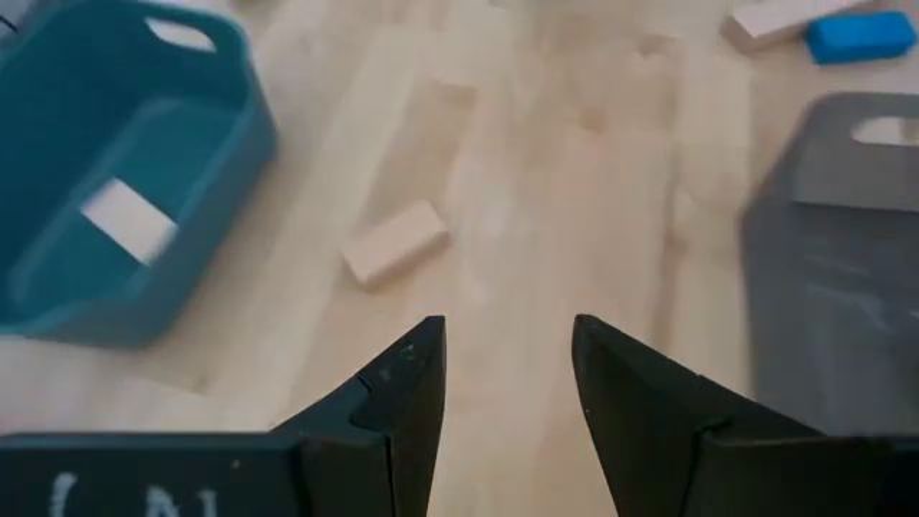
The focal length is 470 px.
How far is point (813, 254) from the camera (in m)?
0.270
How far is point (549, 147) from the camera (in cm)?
31.4
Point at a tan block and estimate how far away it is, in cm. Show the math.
Location: (395, 240)
Edges: (350, 274), (439, 219)
Size in pixels = √((439 − 350)² + (274 − 219)²) = 105 px
Real size ≈ 6.1 cm
Distance from the camera = focal length × real size ÷ size in pixels = 470 × 6.1 ÷ 105 = 27.3 cm
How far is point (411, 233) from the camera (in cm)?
27.7
